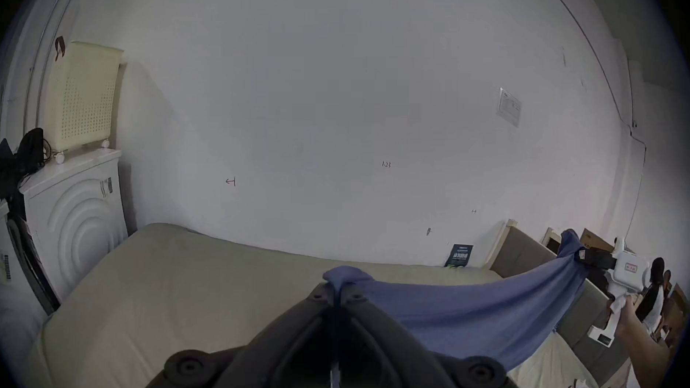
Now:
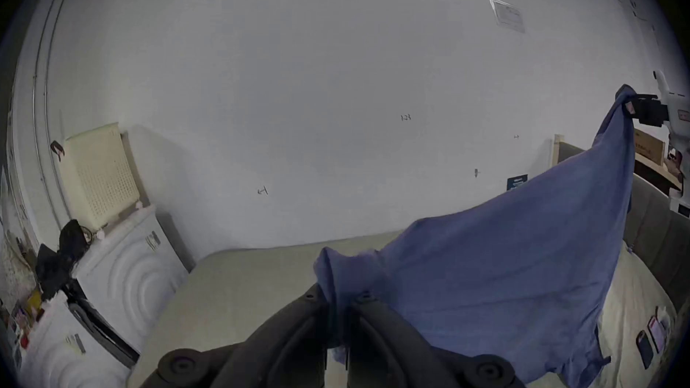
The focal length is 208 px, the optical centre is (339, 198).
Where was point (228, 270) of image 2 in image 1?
[171, 247]
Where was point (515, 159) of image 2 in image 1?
[466, 230]
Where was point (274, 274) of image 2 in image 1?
[217, 266]
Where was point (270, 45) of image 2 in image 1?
[298, 50]
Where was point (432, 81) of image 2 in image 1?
[420, 142]
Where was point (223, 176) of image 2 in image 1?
[198, 152]
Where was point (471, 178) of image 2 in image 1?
[422, 234]
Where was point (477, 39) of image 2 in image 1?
[473, 119]
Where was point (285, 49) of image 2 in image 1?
[309, 61]
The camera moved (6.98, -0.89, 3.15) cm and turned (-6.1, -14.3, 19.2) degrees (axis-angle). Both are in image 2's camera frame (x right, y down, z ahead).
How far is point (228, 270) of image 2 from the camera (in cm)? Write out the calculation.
Same point in image 1: (171, 247)
Lens distortion: too large to triangulate
Depth ≈ 79.7 cm
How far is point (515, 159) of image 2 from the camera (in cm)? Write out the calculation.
Same point in image 1: (466, 230)
Lens distortion: too large to triangulate
Depth ≈ 80.7 cm
